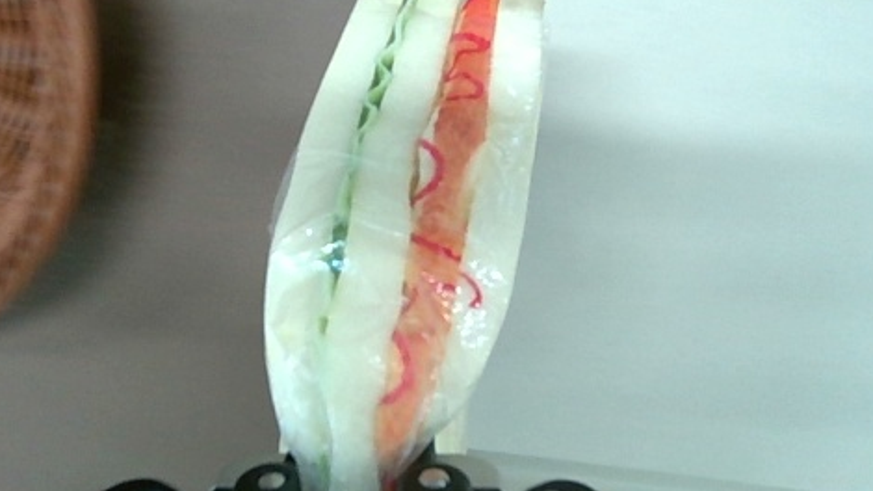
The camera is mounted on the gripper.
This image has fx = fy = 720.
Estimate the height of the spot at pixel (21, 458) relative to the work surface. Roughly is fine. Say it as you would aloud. Zero centimetres
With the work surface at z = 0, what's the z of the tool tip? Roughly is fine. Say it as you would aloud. Seventeen centimetres
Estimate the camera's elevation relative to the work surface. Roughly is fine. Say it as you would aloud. Thirty-one centimetres
